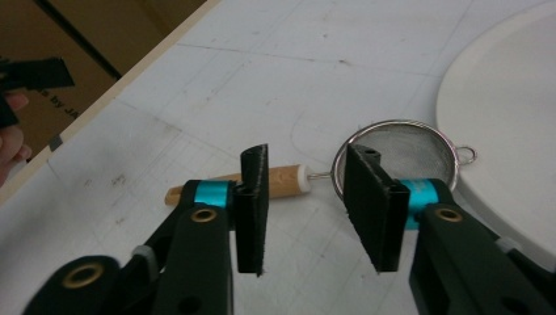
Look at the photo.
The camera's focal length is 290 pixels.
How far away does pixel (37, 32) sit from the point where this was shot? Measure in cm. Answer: 138.7 cm
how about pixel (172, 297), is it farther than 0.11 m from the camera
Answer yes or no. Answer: No
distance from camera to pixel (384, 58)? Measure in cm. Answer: 24.6 cm
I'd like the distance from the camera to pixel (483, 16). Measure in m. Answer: 0.229 m
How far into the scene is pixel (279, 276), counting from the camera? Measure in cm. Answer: 16.9 cm
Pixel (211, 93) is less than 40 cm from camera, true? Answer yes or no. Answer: Yes
